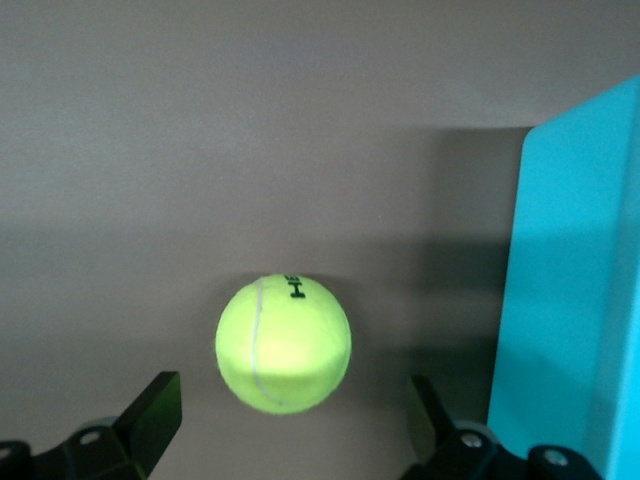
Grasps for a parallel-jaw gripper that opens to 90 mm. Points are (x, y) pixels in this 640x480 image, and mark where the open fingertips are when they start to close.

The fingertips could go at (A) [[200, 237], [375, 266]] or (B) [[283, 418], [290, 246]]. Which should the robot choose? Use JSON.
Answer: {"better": "B", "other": "misses"}

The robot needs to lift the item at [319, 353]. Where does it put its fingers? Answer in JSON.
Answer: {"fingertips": [[199, 318], [369, 350]]}

